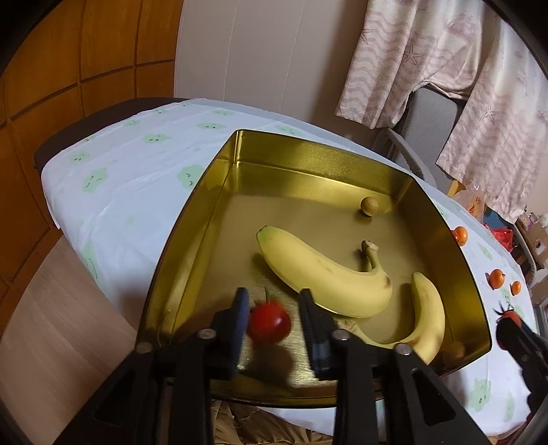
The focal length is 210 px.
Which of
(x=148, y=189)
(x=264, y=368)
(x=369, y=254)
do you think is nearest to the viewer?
(x=264, y=368)

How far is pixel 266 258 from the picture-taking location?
6.00 inches

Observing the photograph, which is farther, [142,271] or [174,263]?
[142,271]

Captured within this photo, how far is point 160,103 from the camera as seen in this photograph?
536 millimetres

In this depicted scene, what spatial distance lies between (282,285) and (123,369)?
0.439 feet

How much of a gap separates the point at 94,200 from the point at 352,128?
1309mm

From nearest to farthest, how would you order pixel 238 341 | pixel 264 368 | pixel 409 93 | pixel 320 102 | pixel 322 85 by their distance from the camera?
pixel 238 341 < pixel 264 368 < pixel 409 93 < pixel 322 85 < pixel 320 102

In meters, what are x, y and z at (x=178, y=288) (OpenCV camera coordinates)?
(-0.068, 0.037, 0.141)

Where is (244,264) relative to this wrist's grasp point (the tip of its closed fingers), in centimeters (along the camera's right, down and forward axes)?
(-2.3, -1.3, 4.5)

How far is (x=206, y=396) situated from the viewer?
4.8 cm

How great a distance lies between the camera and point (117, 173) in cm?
23.6

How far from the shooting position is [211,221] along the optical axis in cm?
20.1

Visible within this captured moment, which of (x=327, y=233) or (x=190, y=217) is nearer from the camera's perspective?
(x=190, y=217)

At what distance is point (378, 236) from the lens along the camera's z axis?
0.778 feet

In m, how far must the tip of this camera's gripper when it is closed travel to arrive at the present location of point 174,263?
0.069

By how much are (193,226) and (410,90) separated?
1125mm

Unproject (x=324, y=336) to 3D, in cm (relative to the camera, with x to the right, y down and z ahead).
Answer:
(2.2, 4.0, 7.8)

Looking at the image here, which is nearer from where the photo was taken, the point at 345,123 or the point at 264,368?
the point at 264,368

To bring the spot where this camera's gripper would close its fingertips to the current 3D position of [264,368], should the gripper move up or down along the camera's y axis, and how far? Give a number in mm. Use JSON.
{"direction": "down", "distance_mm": 52}

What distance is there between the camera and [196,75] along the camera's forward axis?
3.426ft

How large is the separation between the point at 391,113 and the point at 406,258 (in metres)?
0.988

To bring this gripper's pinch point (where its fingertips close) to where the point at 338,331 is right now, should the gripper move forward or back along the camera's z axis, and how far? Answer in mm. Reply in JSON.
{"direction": "back", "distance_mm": 52}

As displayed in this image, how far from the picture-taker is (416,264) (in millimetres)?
217

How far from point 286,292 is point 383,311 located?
0.313 ft

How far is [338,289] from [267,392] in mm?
86

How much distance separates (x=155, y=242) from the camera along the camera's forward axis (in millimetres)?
175

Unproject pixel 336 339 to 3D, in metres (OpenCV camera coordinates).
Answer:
(0.025, 0.040, 0.074)
